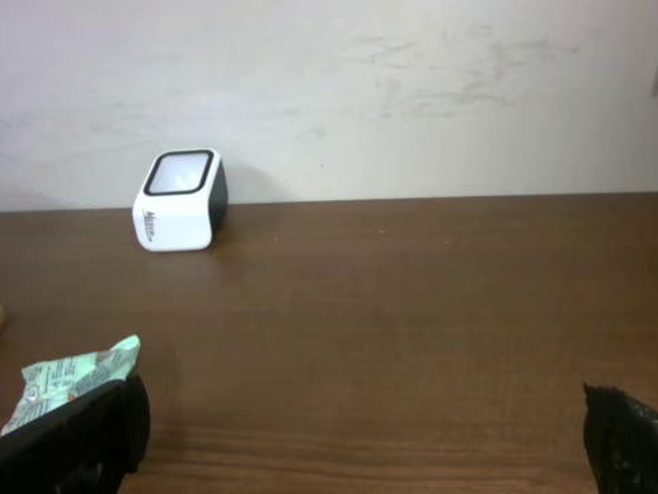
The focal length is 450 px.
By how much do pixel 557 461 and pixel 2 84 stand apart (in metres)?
0.77

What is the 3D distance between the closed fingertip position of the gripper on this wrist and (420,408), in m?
0.23

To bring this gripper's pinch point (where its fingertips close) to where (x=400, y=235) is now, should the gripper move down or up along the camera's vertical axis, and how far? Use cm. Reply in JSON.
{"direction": "up", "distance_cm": 4.9}

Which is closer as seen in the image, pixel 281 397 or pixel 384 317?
pixel 281 397

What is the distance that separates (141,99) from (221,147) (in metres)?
0.12

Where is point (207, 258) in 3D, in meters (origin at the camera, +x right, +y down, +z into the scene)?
(-0.140, 0.013, 0.526)

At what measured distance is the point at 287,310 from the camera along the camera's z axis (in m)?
0.42

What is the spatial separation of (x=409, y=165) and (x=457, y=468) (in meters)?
0.43

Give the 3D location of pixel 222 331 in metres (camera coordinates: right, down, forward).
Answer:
(-0.095, 0.076, 0.407)

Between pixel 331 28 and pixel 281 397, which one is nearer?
pixel 281 397

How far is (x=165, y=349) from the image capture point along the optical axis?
15.42 inches

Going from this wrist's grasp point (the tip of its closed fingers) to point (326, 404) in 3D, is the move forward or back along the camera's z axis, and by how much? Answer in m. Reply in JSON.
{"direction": "forward", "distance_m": 0.226}

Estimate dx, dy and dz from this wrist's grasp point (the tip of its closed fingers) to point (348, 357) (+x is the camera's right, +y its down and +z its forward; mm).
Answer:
(11, 55, 265)

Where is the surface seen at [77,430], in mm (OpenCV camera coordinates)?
(-43, 31, 78)

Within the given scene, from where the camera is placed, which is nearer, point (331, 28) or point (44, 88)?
point (331, 28)

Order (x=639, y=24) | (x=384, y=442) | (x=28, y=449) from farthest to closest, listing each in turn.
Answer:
(x=639, y=24) > (x=384, y=442) > (x=28, y=449)

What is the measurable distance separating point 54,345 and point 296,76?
40.3cm

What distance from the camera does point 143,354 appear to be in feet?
1.28

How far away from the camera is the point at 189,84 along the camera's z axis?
0.59 meters

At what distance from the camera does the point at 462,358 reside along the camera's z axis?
0.34 metres

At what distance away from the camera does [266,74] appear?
1.894 feet

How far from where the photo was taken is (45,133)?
65.2cm

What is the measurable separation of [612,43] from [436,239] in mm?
322

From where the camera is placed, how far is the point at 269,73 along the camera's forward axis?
57.6 centimetres

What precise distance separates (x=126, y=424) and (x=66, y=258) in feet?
1.78

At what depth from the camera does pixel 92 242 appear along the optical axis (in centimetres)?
59.6

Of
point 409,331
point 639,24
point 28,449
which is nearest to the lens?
point 28,449
